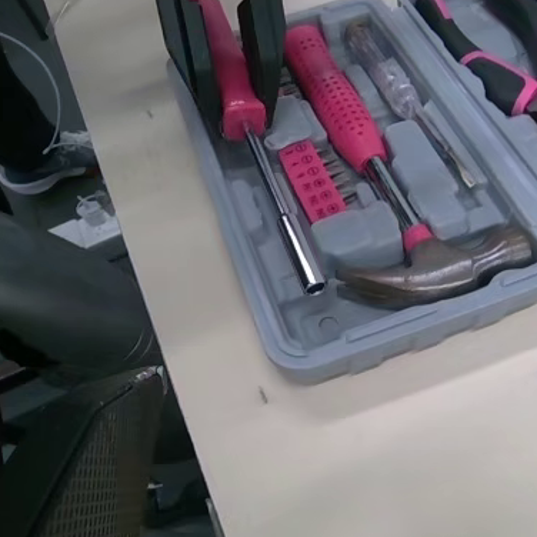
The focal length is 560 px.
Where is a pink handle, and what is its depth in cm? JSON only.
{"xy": [343, 113], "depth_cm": 25.9}
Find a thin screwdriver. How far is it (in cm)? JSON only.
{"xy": [364, 40], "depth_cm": 29.0}
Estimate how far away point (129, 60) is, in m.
0.328
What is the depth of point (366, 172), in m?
0.250
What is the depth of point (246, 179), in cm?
25.8
